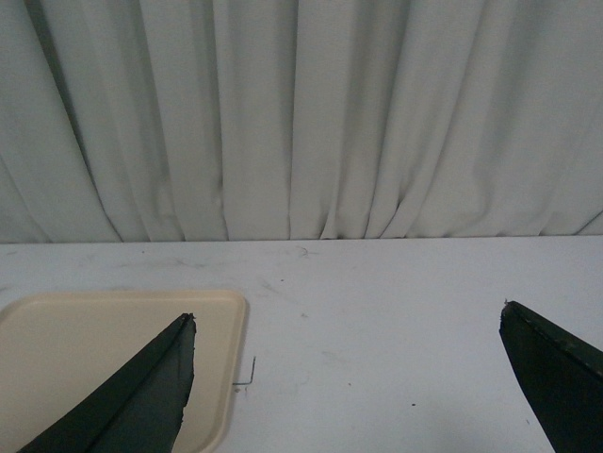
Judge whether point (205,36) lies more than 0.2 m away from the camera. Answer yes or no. Yes
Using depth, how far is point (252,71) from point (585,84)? ~0.424 m
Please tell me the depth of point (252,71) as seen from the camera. Estimated at 0.465 m.
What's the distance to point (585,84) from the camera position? 0.476 m or so.
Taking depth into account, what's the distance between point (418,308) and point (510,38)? I'd say 0.357 m.
